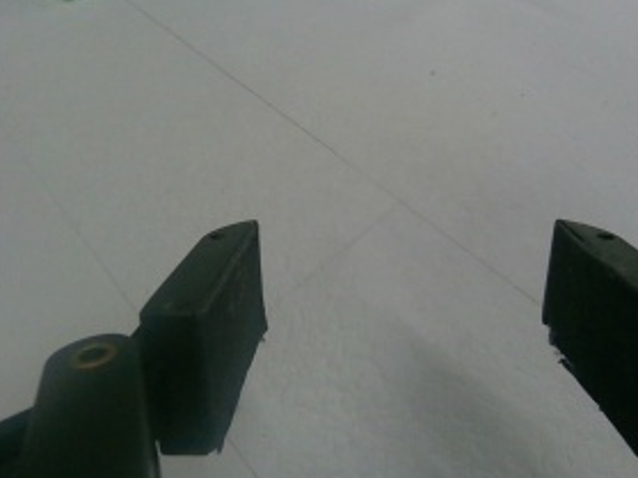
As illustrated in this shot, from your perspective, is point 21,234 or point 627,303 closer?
point 627,303

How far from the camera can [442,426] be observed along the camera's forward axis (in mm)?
136

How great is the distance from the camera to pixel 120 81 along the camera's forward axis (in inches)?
9.77

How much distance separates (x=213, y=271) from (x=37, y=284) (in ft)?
0.435

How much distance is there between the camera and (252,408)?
0.484 feet

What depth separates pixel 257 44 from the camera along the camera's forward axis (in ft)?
0.826

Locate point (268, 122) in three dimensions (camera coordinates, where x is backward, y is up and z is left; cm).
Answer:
(-21.7, 5.1, 2.1)

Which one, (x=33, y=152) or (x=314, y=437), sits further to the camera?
(x=33, y=152)

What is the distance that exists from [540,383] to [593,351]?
0.062 meters

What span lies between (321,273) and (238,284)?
0.084 metres

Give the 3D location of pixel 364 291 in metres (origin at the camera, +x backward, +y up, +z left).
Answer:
(-0.164, -0.017, -0.015)

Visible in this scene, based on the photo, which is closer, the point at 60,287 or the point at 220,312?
the point at 220,312

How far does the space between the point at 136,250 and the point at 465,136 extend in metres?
0.134

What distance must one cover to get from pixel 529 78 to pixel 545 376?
0.136 metres

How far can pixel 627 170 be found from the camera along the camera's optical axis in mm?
176

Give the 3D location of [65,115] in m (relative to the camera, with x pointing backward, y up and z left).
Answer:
(-0.239, 0.057, 0.117)

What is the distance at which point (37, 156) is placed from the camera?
22.4 cm

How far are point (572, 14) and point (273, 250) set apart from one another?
0.630ft

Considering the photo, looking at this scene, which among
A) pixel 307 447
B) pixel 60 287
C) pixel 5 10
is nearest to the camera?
pixel 307 447

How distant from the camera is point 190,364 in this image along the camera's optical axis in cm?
7.1

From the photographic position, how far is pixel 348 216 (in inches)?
7.17

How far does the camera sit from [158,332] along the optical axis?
0.070 metres

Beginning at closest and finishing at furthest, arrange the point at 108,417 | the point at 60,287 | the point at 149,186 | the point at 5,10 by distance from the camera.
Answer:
1. the point at 108,417
2. the point at 60,287
3. the point at 149,186
4. the point at 5,10
